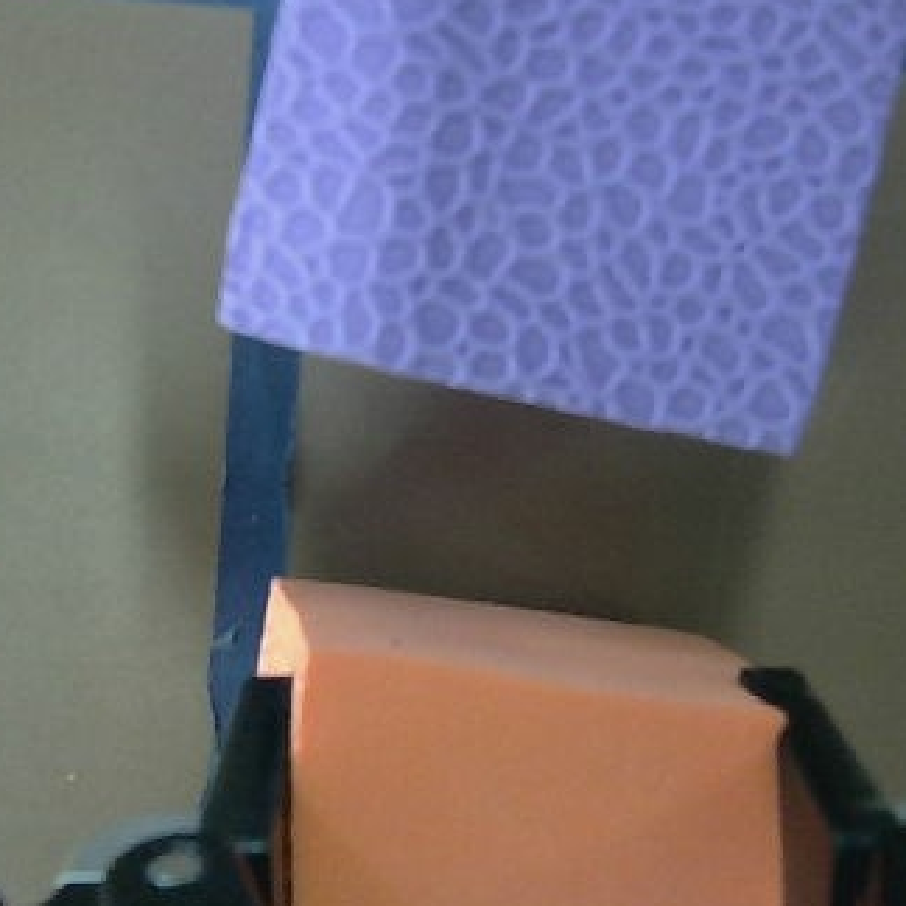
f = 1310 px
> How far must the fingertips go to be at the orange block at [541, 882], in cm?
2.8cm, roughly.
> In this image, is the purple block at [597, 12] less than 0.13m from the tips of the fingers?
Yes.
